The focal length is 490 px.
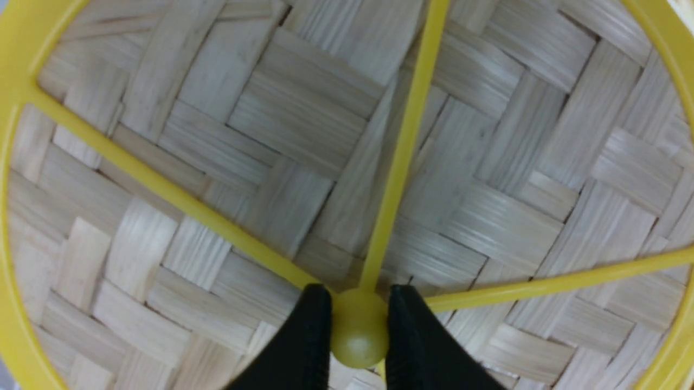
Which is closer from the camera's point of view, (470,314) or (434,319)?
(434,319)

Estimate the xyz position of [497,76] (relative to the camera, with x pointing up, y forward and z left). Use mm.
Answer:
(31, 122, -37)

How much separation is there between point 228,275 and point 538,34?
0.323 feet

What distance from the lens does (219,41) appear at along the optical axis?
12.1 cm

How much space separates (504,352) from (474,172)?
0.050 metres

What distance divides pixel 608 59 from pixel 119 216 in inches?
5.12

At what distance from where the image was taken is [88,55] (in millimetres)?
123

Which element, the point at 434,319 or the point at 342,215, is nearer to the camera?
the point at 434,319

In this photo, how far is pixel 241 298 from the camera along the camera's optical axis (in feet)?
0.421

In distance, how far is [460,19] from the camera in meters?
0.120

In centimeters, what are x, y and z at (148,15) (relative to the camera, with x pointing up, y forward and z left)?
(4.6, 12.0, 4.9)

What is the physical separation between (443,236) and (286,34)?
6.4 centimetres

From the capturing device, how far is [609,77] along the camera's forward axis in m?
0.123

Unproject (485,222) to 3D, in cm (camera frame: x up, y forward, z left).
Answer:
(-0.6, 12.7, -3.5)

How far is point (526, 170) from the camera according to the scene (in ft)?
0.411

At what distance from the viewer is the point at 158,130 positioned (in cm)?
12.5

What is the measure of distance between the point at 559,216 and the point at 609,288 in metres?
0.025

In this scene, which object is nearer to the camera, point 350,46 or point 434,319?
point 434,319

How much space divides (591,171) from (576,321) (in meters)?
0.041

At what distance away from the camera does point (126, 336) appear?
13.3 cm

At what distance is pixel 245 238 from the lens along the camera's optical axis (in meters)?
0.126
